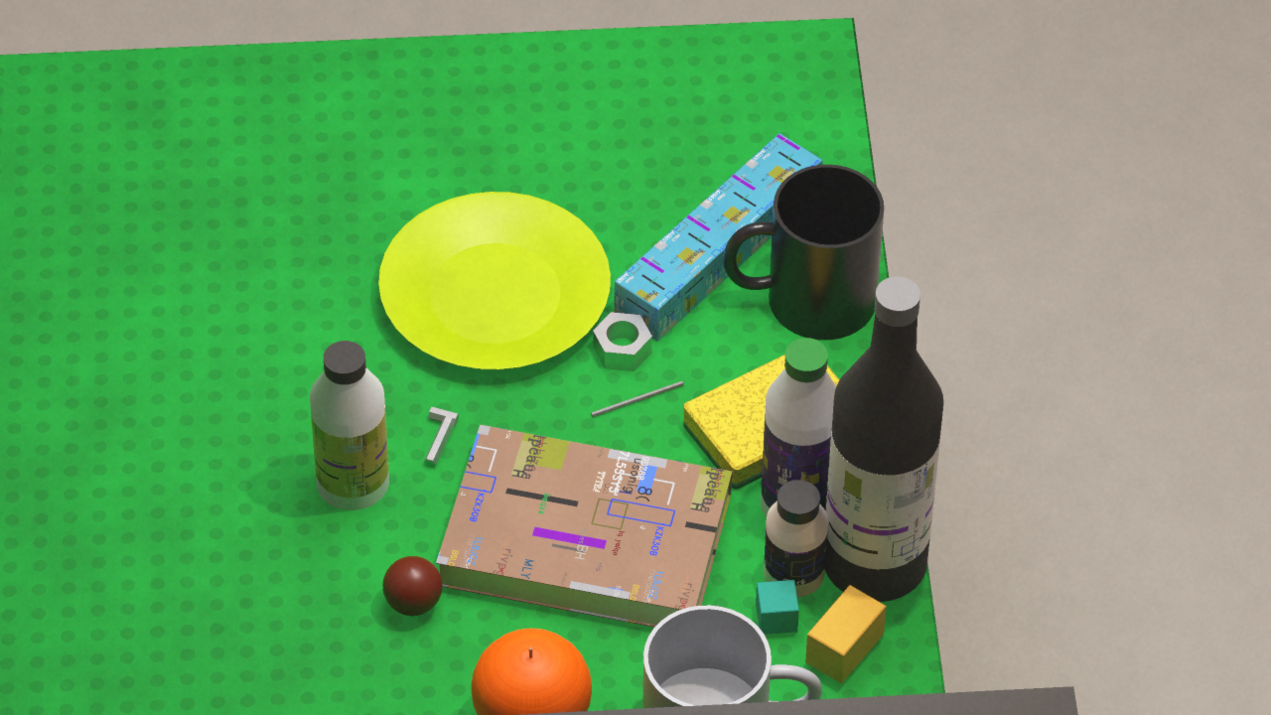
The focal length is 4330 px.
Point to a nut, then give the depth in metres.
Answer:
(619, 330), 3.259 metres

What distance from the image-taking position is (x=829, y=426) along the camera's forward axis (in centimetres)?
306.8

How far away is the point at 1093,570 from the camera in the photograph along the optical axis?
4.066 metres

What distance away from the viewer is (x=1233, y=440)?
13.663ft

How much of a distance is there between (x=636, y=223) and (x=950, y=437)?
0.897 metres

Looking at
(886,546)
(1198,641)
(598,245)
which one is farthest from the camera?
(1198,641)

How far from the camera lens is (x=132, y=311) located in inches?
129.11

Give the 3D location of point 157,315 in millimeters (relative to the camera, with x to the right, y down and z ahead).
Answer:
(-362, -32, 3277)

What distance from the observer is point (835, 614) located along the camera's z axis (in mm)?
3063

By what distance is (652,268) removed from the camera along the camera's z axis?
10.693 ft

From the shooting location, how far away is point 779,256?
126.88 inches

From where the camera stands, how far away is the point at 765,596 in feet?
10.117

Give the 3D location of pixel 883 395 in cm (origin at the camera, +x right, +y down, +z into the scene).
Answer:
(16.9, 2.6, 295.4)

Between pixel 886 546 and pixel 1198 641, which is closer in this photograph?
pixel 886 546

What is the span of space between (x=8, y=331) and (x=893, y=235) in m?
1.289

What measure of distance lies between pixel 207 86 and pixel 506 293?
323mm

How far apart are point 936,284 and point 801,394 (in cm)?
125.5

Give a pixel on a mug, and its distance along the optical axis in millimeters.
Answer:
(819, 251), 3188 millimeters

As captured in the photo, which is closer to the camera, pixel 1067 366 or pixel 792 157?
pixel 792 157
